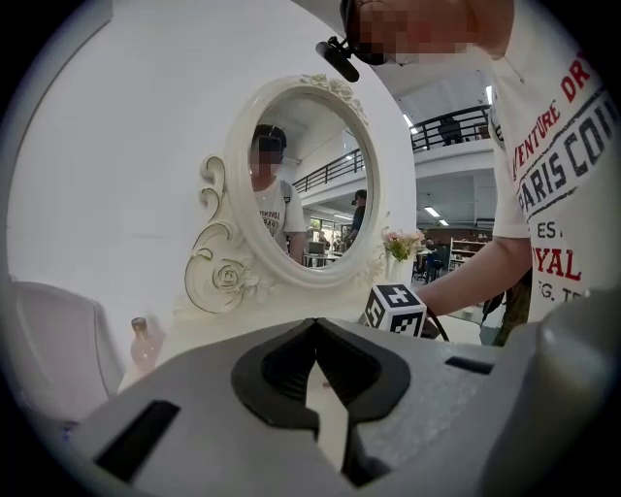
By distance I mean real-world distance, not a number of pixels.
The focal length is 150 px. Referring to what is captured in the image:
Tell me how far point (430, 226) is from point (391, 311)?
19.741ft

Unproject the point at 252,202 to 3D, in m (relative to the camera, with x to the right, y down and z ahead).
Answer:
(-0.118, -0.090, 0.275)

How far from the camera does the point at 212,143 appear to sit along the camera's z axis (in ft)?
0.834

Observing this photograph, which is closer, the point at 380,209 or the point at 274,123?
the point at 274,123

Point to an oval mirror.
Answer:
(306, 195)

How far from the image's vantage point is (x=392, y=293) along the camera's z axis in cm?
19.5

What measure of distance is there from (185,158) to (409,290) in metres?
0.499

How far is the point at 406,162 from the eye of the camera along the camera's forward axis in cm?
74.7

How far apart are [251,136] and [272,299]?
37.0 cm

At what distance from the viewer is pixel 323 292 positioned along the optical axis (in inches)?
16.52

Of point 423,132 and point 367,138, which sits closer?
point 367,138

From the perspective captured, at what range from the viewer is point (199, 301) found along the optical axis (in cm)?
23.6

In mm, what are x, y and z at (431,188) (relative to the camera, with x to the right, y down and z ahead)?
(2760, -1350, 2712)

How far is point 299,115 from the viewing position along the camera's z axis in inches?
13.98

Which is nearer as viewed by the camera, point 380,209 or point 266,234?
point 266,234

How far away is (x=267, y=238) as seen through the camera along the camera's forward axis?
30.1cm

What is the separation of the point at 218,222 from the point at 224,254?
6.4cm

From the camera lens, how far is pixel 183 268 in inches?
9.87
